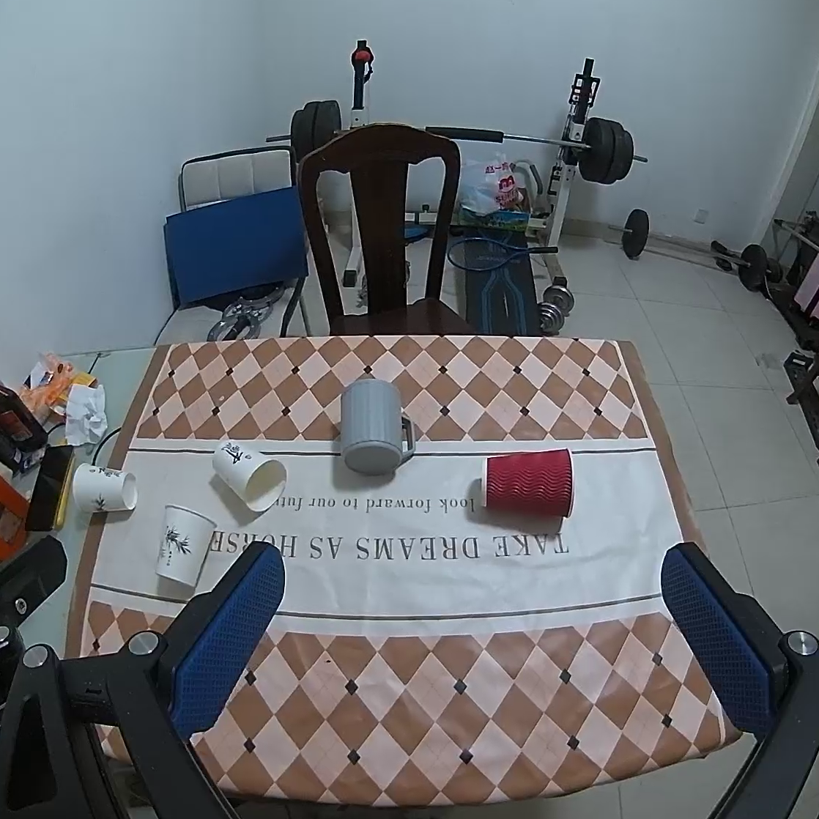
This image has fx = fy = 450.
> If this photo were rotated a full 360 degrees, would the red ribbed paper cup @ <535, 482> end up to the right or left of the grey cup @ <376, 429>?
right
> If the photo were rotated 90 degrees counterclockwise, would the grey cup @ <376, 429> appear below or above the red ribbed paper cup @ <535, 482>?
below
